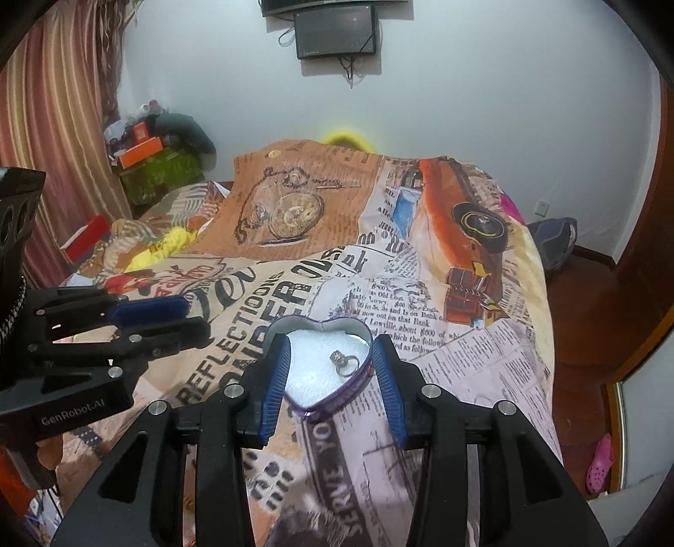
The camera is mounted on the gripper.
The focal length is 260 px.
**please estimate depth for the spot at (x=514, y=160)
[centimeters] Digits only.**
103

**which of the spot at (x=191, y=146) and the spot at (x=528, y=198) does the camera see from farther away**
spot at (x=191, y=146)

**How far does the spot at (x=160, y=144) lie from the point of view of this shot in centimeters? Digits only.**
114

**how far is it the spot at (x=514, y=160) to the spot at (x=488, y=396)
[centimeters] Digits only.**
141

